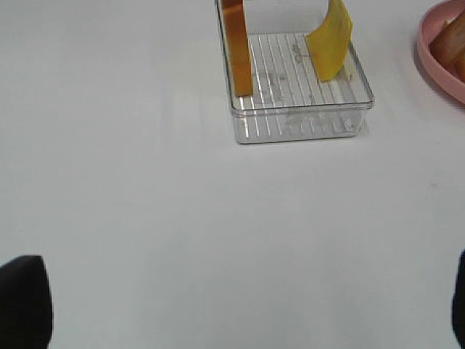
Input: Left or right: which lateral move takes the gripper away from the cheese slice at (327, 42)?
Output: left
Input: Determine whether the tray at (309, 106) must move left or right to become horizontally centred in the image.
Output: left
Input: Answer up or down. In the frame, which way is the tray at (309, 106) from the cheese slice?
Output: down
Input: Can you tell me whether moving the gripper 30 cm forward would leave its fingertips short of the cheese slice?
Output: yes
